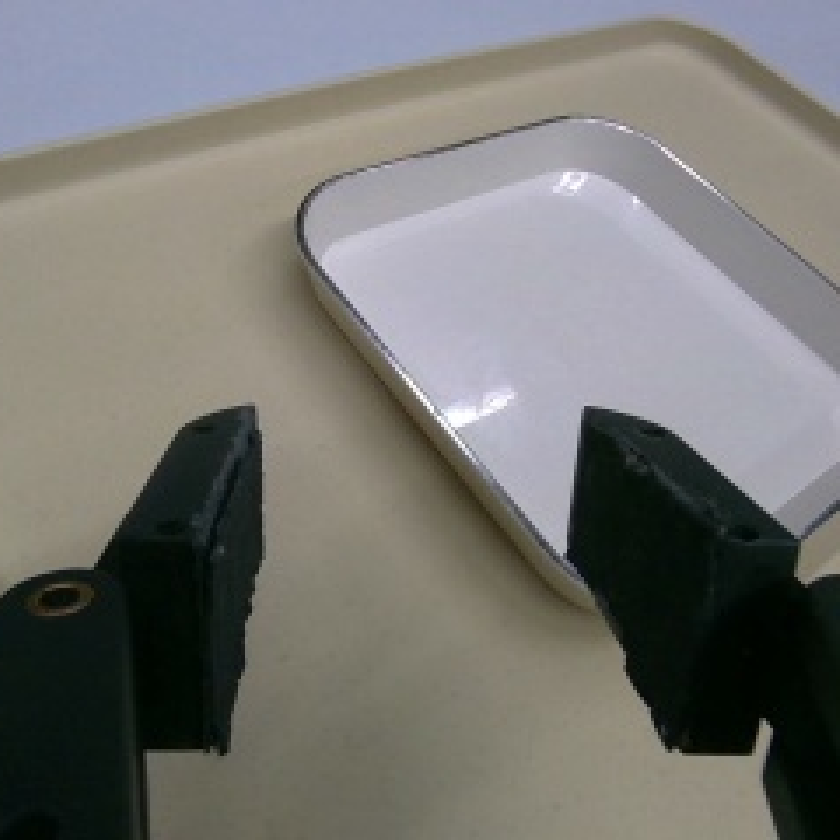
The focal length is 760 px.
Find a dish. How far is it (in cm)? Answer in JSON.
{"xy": [610, 330], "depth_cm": 24.0}
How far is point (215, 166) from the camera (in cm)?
24.7
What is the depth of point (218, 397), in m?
0.197
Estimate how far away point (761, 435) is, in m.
0.227
